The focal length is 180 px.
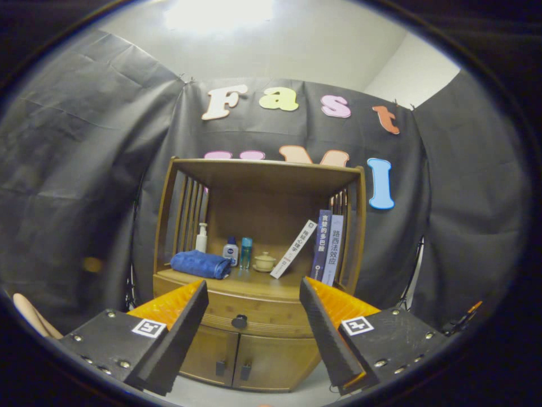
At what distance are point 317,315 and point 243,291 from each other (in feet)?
1.280

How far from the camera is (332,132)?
0.997 metres

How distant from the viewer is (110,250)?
2.002 feet

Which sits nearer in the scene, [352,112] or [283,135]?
[283,135]

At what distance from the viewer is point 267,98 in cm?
110.5

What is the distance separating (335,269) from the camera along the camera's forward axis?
0.472m

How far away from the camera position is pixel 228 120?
3.385ft

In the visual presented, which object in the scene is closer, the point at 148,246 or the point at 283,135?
the point at 148,246

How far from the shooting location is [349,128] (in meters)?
1.017

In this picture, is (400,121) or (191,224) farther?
(400,121)

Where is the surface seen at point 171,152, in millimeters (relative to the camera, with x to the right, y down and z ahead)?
(-552, -335, 903)

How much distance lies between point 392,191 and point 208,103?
1348 mm

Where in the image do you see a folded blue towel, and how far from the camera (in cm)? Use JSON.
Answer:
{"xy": [201, 264], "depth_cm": 48.7}

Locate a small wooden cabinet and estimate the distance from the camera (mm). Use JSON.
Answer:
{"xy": [257, 271], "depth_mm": 662}

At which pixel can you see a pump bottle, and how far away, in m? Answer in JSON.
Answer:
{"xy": [201, 238], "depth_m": 0.684}

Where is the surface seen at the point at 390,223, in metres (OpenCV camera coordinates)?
(0.611, 0.105, 0.798)

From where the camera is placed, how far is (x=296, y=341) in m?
0.338

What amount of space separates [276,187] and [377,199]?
1.750 feet

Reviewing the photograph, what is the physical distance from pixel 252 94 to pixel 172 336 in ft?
4.766

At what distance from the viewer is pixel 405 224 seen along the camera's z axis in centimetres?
78.9
